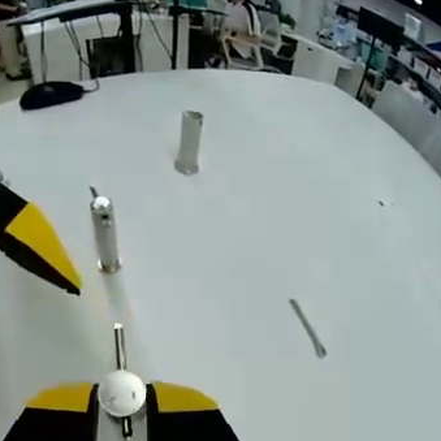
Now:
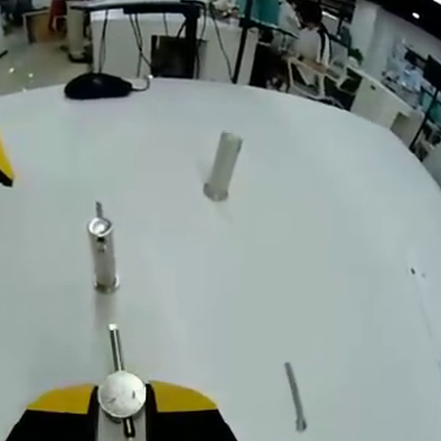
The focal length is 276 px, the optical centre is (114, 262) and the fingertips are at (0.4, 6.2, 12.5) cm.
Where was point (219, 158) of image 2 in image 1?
[184, 136]
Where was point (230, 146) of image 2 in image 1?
[193, 123]
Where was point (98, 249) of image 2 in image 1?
[103, 226]
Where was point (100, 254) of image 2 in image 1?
[106, 231]
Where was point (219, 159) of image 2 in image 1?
[184, 137]
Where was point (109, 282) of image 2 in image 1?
[113, 262]
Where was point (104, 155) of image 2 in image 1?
[74, 154]
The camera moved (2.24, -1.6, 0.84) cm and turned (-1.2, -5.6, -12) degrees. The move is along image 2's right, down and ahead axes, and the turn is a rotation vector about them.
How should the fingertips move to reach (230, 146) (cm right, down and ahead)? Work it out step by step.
Match in image 1: (193, 123)
Lens distortion: noticeable, but triangulation still works here
With the camera's turn undone = (193, 123) rotated by (1.2, 5.6, 12) degrees = (254, 134)
Parallax in x = 254 - 230 = 24 px
Pixels from centre = 254 - 114 = 140 px
Depth = (focal length × move right - pixels from centre × move ahead) / parallax = (276 × 2.24 - 140 × 0.84) / 24 = (618.24 - 117.6) / 24 = 500.64 / 24 = 20.9 cm
Right of the camera ≈ 10.1 cm
Down from the camera ≈ -10.1 cm
Offset = (right, down, depth) - fingertips = (10.1, -10.1, 20.9) - (0.4, 6.2, 12.5) = (9.7, -16.3, 8.4) cm
Would the fingertips close on that exact spot? no
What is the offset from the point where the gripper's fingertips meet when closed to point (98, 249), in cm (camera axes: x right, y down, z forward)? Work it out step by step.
Match in image 1: (103, 226)
Lens distortion: small
With the camera's turn undone = (103, 226) rotated by (1.2, 5.6, 12) degrees = (138, 221)
Parallax in x = 138 - 98 = 40 px
Pixels from centre = 138 - 114 = 24 px
Depth = (focal length × move right - pixels from centre × move ahead) / parallax = (276 × 2.24 - 24 × 0.84) / 40 = (618.24 - 20.16) / 40 = 598.08 / 40 = 15.0 cm
Right of the camera = (x - centre x) × depth / focal length = (98 - 114) × 15.0 / 276 = -0.9 cm
Down from the camera = (y - centre y) × depth / focal length = (249 - 262) × 15.0 / 276 = -0.7 cm
Offset = (right, down, depth) - fingertips = (-0.9, -0.7, 15.0) - (0.4, 6.2, 12.5) = (-1.3, -6.9, 2.5) cm
Would the fingertips close on that exact spot? no
